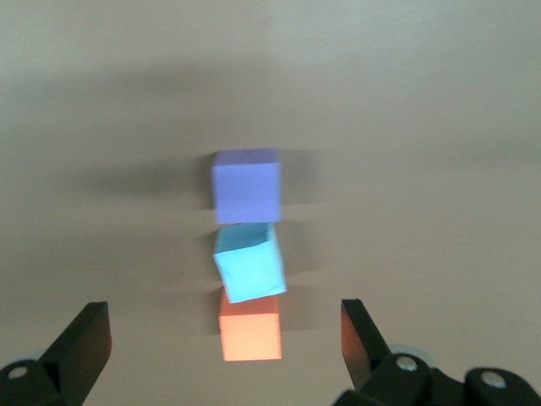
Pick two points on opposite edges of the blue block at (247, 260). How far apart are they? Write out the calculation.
True size ≈ 6.4 cm
Opposite edges: (218, 267), (279, 254)
Apparent size = √((279 − 218)² + (267 − 254)²) = 62 px
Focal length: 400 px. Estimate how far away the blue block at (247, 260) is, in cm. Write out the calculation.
Distance = focal length × true size / apparent size = 400 × 6.4 / 62 = 41.3 cm
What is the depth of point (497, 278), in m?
0.462
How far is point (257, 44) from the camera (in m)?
0.387
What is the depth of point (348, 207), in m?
0.438
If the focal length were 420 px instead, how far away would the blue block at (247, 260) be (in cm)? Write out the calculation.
Distance = focal length × true size / apparent size = 420 × 6.4 / 62 = 43.4 cm
